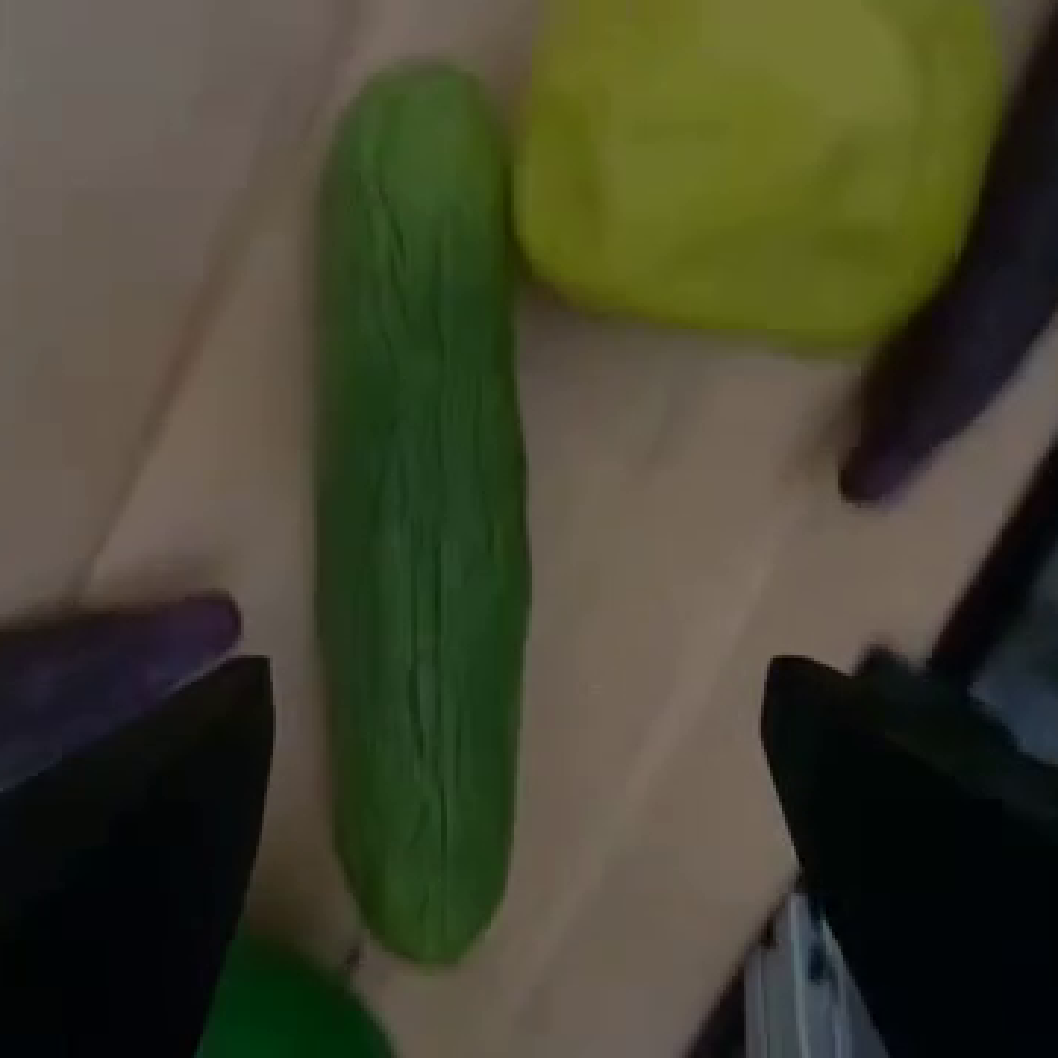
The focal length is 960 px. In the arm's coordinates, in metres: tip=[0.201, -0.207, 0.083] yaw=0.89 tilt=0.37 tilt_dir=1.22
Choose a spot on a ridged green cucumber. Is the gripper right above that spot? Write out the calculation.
Ridged green cucumber: pixel (424, 501)
Spot straight below the gripper: (381, 571)
Offset right in the image ≈ 0.006 m
Offset up in the image ≈ 0.013 m
Image right, in the arm's axes = (cos(yaw), sin(yaw)) = (cos(0.89), sin(0.89)) = (0.629, 0.777)
Image up, in the arm's axes = (-sin(yaw), cos(yaw)) = (-0.777, 0.629)
Move = offset right · image right + offset up · image up = 0.006 · (0.629, 0.777) + 0.013 · (-0.777, 0.629) = (-0.006, 0.013) m
Goal = tip + move = (0.201, -0.207) + (-0.006, 0.013) = (0.195, -0.194) m
Distance to move = √((-0.006)² + 0.013²) = 0.014 m
Lined up (within 0.02 m)? 0.014 < 0.02, so yes
